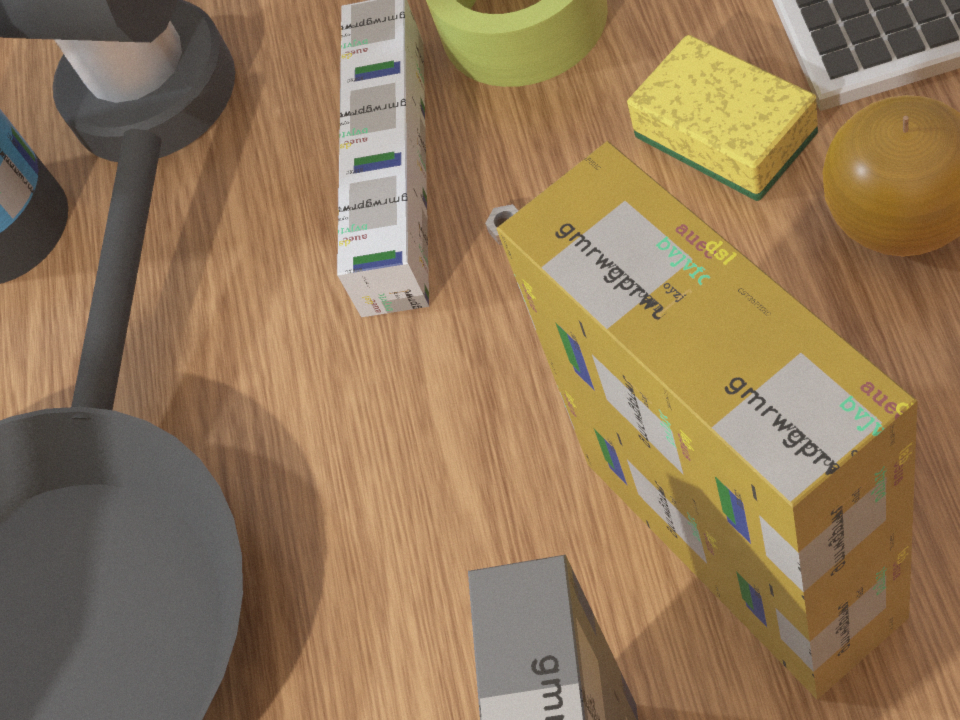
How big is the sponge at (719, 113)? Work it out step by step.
Real size ≈ 9.4 cm
Edges: (649, 76), (798, 154)
Size in the image = √((798 - 649)² + (154 - 76)²) = 168 px
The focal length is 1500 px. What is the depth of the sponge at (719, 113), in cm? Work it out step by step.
Distance = focal length × real size / size in the image = 1500 × 9.4 / 168 = 83.9 cm
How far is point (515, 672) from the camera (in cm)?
53.0
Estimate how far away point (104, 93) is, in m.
0.93
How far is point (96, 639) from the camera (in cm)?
78.3
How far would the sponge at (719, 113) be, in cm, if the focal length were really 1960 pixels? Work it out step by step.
Distance = focal length × real size / size in the image = 1960 × 9.4 / 168 = 109.7 cm
